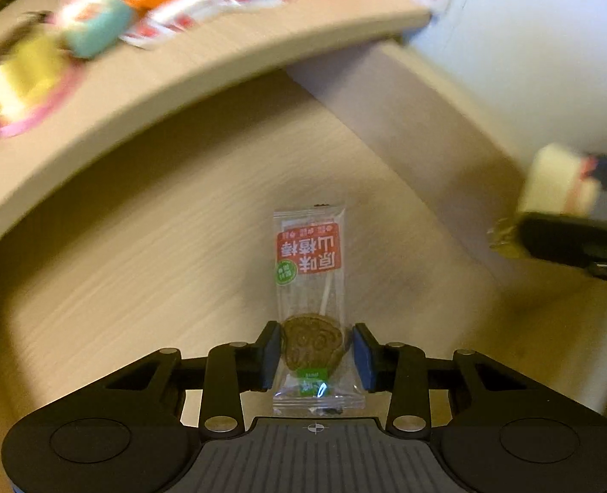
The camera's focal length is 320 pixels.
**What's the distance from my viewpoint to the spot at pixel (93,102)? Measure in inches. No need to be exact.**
Around 4 in.

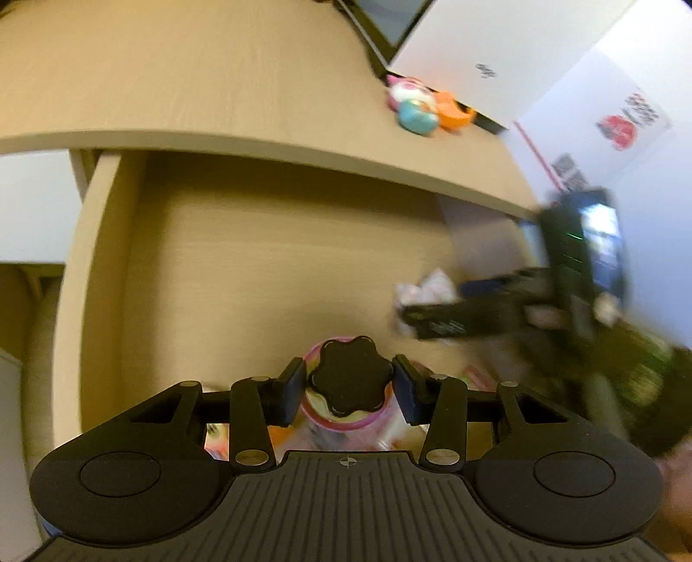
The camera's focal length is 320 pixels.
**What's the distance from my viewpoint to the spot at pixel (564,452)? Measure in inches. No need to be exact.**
Around 2 in.

